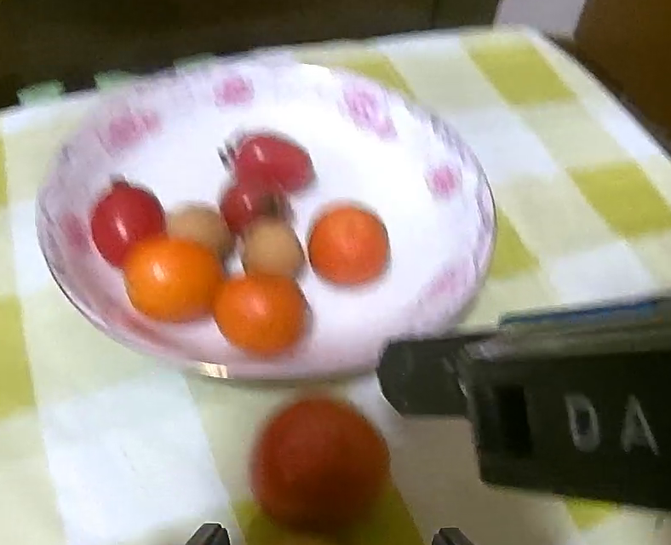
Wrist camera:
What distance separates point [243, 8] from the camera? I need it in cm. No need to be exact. 35 centimeters
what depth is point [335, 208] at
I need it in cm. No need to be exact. 25 centimeters
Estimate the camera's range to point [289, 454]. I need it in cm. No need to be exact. 18 centimeters
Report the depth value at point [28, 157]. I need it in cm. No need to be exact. 30 centimeters
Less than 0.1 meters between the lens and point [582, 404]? yes
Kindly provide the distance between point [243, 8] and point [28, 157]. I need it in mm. 149 millimeters
